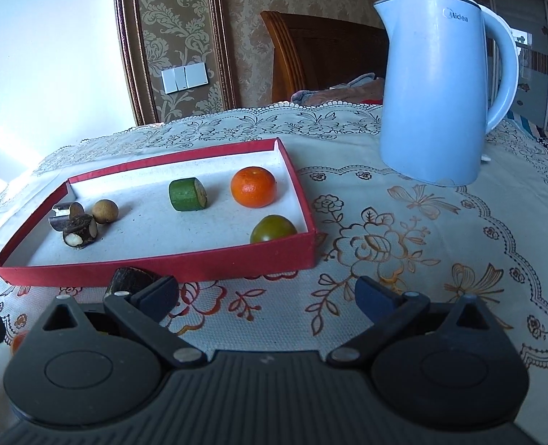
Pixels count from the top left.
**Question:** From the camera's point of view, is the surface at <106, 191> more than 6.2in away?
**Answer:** yes

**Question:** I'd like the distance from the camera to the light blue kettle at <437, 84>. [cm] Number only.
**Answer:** 22.3

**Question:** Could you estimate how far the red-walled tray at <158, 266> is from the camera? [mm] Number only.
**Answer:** 170

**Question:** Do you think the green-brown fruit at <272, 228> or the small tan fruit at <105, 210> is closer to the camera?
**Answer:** green-brown fruit

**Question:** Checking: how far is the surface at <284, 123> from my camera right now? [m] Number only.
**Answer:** 0.491

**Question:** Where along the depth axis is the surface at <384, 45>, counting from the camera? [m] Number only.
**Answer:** 1.496

